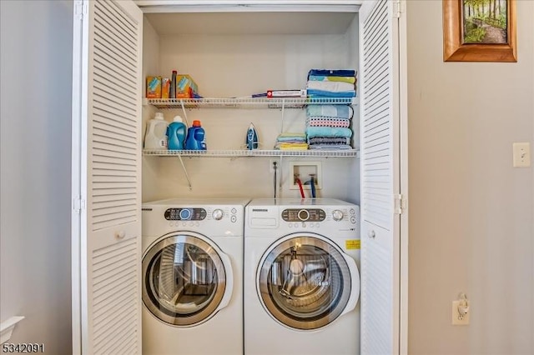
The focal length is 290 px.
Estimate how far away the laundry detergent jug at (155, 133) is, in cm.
202.3
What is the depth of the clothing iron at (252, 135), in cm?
218.2
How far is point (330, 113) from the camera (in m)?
2.031
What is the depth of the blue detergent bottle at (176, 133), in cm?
205.5
